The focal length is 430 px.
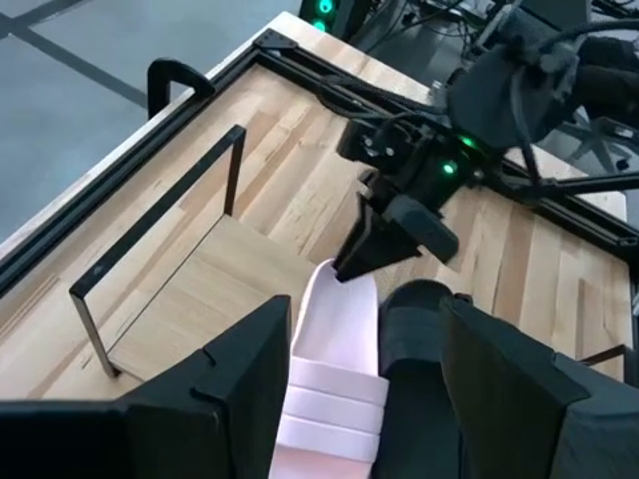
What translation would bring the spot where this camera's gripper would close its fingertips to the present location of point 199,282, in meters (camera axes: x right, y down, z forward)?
(-0.139, 0.025, 0.344)

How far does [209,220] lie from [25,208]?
1.21 meters

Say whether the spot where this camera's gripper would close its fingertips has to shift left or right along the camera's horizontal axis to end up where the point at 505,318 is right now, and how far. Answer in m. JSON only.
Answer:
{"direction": "right", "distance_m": 0.243}

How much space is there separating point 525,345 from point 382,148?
29.0 centimetres

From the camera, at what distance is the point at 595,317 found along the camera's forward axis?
0.63 m

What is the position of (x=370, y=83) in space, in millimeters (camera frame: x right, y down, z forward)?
(94, -286, 788)

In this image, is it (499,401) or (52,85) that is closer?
(499,401)

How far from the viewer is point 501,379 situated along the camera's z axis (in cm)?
7.0

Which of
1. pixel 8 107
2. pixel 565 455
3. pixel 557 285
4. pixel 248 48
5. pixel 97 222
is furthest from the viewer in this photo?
pixel 8 107

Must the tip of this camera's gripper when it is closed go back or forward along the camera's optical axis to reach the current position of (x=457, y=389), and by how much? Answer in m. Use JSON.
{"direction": "back", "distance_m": 0.019}

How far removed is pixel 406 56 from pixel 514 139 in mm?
2265

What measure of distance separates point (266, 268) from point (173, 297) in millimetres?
102

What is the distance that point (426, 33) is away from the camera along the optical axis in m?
2.57

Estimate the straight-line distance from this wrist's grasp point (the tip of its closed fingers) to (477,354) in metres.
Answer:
0.03

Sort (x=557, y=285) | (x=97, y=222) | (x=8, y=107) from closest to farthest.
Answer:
(x=97, y=222) → (x=557, y=285) → (x=8, y=107)

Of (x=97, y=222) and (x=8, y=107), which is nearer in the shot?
(x=97, y=222)

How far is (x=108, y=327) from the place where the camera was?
1.450 feet

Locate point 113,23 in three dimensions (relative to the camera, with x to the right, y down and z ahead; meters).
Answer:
(-0.964, -1.016, 2.045)

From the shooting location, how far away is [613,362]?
592 mm

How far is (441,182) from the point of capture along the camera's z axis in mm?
346

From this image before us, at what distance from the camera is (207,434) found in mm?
57

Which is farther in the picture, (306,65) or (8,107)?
(8,107)

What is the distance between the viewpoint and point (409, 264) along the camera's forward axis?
592 millimetres

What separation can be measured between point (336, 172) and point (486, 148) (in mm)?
342

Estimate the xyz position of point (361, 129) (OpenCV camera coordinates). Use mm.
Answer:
(34, -88, 346)

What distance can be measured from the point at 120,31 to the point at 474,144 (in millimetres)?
2184

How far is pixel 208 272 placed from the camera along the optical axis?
463mm
